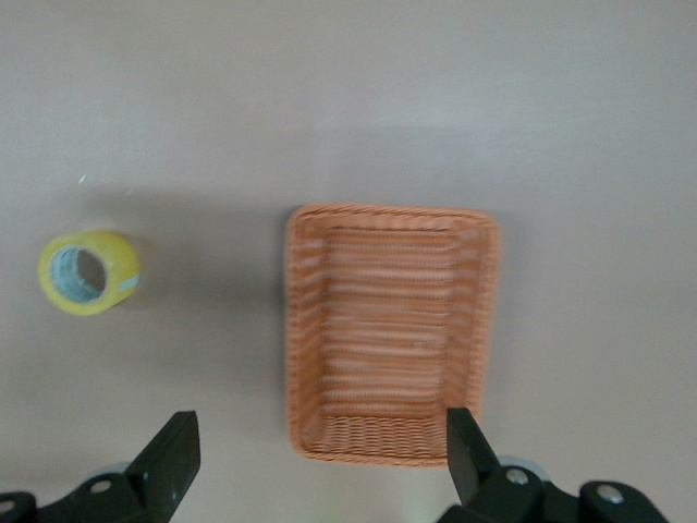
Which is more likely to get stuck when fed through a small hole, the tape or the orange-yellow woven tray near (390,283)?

the orange-yellow woven tray

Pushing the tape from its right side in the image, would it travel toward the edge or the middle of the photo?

the edge

